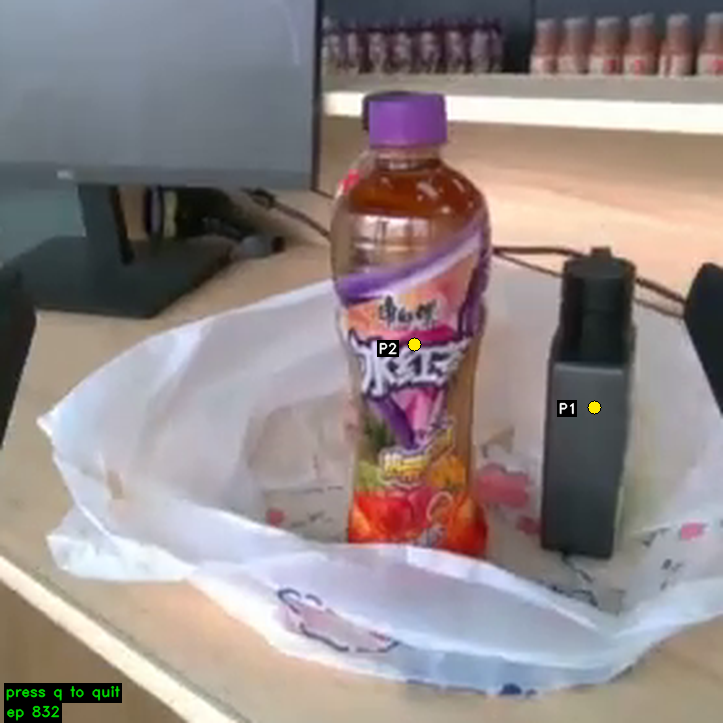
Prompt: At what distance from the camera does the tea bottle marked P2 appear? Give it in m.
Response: ~0.332 metres

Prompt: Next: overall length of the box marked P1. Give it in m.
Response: ~0.148 metres

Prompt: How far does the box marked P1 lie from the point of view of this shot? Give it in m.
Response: ~0.384 metres

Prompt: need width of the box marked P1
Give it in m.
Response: ~0.036 metres

